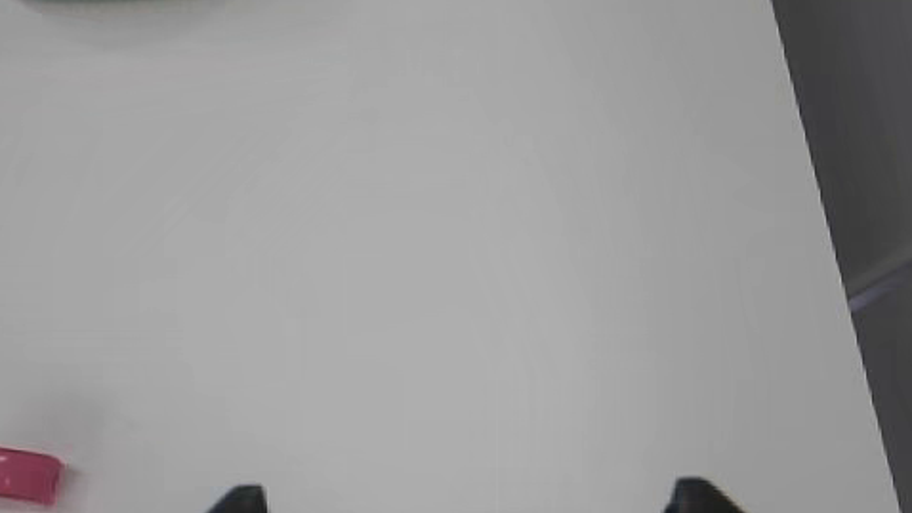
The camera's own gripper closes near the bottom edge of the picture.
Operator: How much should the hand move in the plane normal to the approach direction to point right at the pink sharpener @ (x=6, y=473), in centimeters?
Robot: It's 17.0 centimeters to the left and 13.0 centimeters down.
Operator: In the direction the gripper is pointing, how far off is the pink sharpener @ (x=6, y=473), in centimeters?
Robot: Still 20.5 centimeters.
